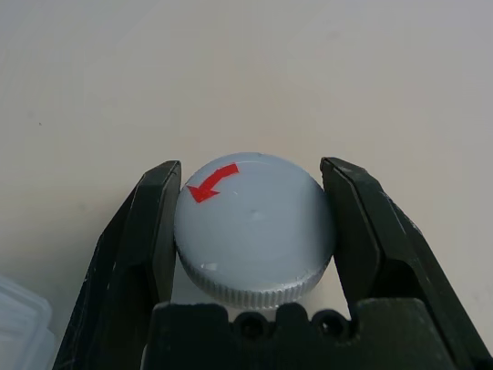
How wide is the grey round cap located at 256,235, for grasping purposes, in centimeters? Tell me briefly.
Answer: 4.7 centimeters or so.
